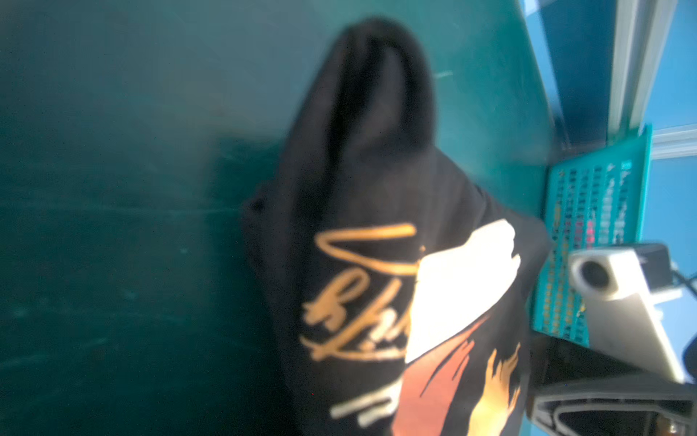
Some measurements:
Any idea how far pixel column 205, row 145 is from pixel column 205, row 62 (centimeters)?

Around 1.9 centimeters, point to point.

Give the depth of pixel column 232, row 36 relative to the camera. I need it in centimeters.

Roughly 6.5 centimeters from the viewpoint.

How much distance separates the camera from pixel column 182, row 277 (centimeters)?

I'd estimate 6.2 centimeters.

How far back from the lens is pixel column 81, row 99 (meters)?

I'd estimate 0.048 meters.

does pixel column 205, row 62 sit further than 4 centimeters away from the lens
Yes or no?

yes

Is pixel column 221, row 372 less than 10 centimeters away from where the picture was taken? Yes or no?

yes

